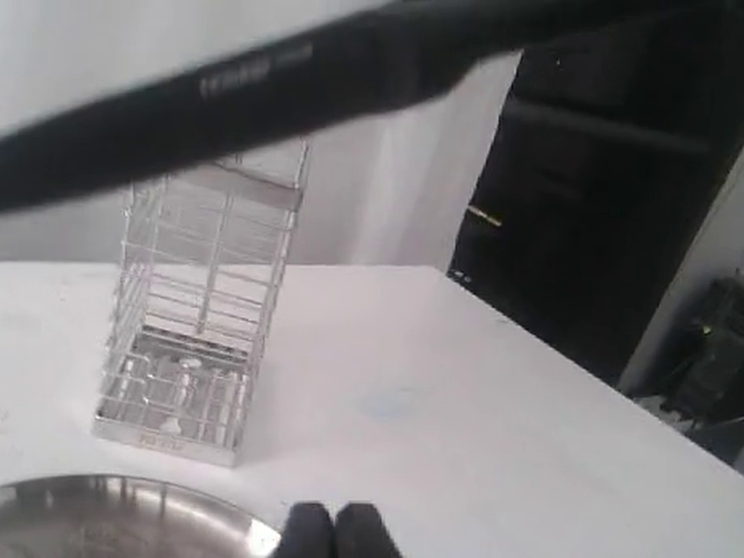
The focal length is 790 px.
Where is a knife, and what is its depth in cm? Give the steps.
Location: (398, 55)
Edges: (253, 49), (281, 138)
Span in the image = sqrt((281 - 253)**2 + (138 - 49)**2) = 93 px
True span ~ 2.1 cm
Depth = focal length * true span / span in the image = 790 * 2.1 / 93 = 17.8 cm
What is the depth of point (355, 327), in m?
0.876
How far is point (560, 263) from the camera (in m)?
2.364
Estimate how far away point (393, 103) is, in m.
0.192
